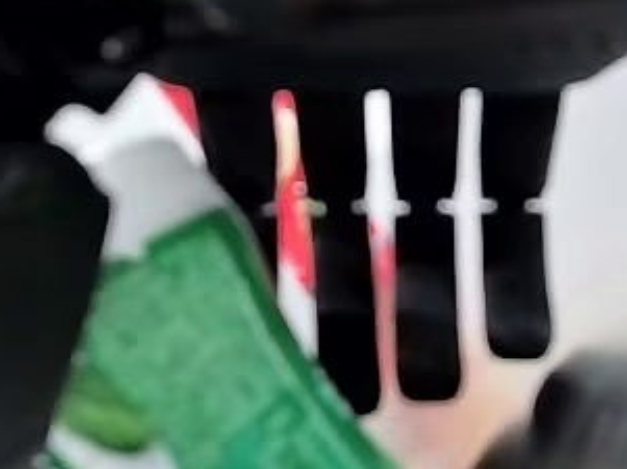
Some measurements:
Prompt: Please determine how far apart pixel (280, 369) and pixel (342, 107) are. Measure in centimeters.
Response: 4.3

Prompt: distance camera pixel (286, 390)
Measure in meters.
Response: 0.088

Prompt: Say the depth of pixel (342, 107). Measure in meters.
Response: 0.102

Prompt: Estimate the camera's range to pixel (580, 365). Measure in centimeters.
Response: 11.4

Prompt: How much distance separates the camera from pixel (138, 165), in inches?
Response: 3.7

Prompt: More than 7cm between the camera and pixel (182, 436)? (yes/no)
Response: Yes.

